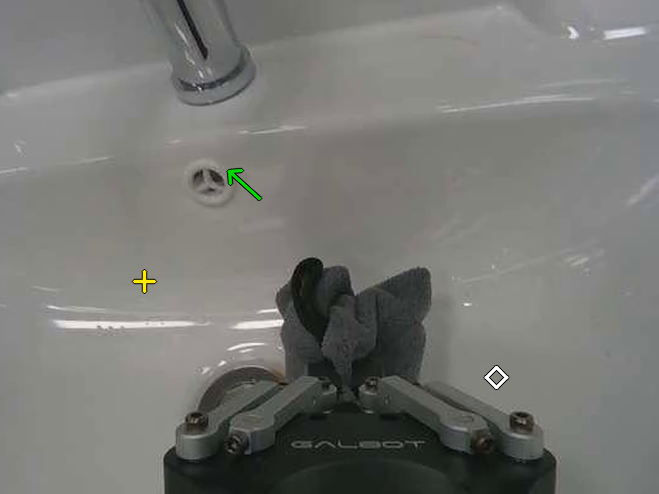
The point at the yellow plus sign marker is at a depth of 30.7 cm.
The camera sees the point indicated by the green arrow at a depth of 26.2 cm.
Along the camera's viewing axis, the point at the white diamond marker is 24.5 cm out.
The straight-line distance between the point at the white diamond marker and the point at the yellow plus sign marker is 21.7 cm.
